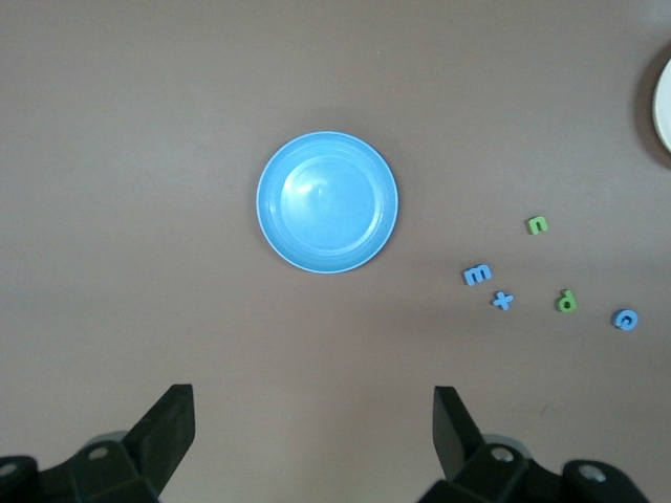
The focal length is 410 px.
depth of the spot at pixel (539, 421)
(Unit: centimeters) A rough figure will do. Around 64cm.
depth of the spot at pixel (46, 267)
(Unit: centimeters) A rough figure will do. Around 61cm.
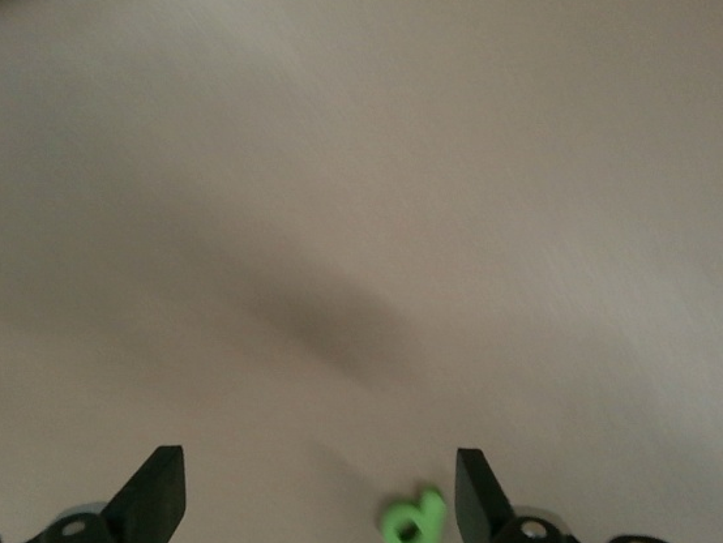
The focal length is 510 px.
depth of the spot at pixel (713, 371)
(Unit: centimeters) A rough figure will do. Around 21cm.
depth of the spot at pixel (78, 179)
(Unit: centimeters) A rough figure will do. Around 22cm.
